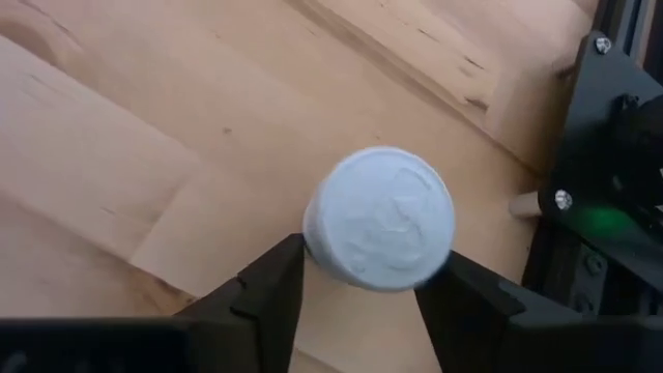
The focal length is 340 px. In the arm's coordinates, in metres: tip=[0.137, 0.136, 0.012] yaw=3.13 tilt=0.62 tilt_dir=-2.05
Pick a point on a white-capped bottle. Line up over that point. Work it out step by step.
White-capped bottle: at (380, 219)
Where the gripper would land: (363, 245)
Gap right in the image ≈ -0.010 m (measured parallel to the ground, though from here the point appears right of the landing spot)
Gap up in the image ≈ 0.005 m
Image right, in the arm's axes = (cos(yaw), sin(yaw)) = (cos(3.13), sin(3.13)) = (-1.000, 0.012)
Image up, in the arm's axes = (-sin(yaw), cos(yaw)) = (-0.012, -1.000)
Move = gap right × image right + gap up × image up = -0.010 × (-1.000, 0.012) + 0.005 × (-0.012, -1.000) = (0.010, -0.005) m
Goal = tip + move = (0.137, 0.136) + (0.010, -0.005) = (0.147, 0.131) m
Distance to move = √(0.010² + (-0.005)²) = 0.011 m
Lined up before moving (within 0.02 m)? 0.011 < 0.02, so yes
